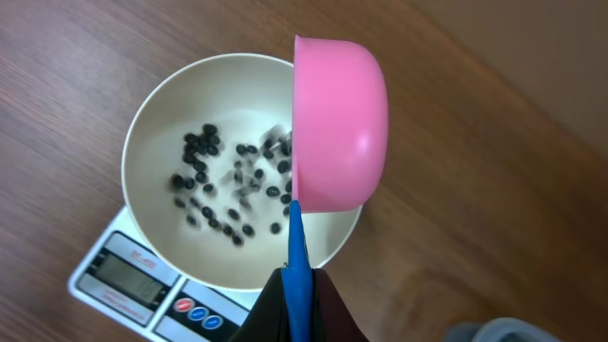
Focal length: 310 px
Prompt: Which side edge of the image is the display not close to, left or right?
(1) right
(2) left
Response: (1) right

Prompt: If the image centre were the origin and the x-axis pointed left, would the display's x value be positive or negative?
(1) negative
(2) positive
Response: (2) positive

